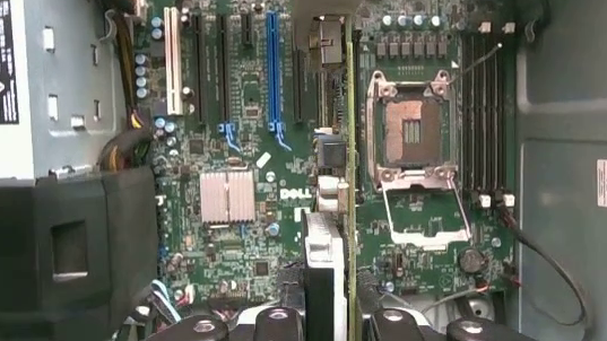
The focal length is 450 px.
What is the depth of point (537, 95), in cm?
35.9
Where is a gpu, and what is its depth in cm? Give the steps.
Position in the image: (327, 279)
Opposite edges: (306, 306), (346, 305)
Size in the image = sqrt((346 - 306)**2 + (306 - 305)**2) = 40 px
Actual size ~ 1.2 cm
Distance = focal length * actual size / size in the image = 450 * 1.2 / 40 = 13.5 cm
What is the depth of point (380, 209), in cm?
38.3
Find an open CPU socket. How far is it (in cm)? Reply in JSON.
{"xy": [412, 127], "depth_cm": 37.9}
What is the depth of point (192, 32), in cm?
36.9
